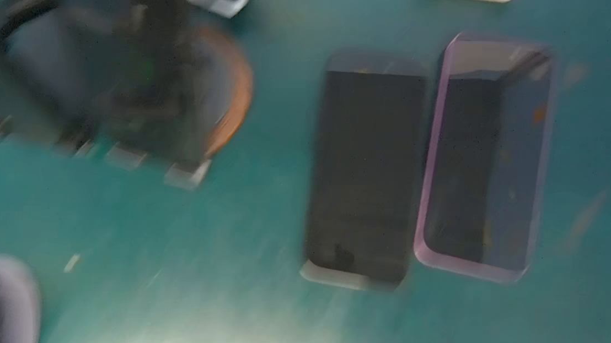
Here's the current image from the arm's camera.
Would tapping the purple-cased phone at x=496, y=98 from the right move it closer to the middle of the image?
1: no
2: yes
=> 2: yes
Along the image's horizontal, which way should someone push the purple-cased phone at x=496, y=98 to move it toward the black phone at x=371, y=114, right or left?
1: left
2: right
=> 1: left
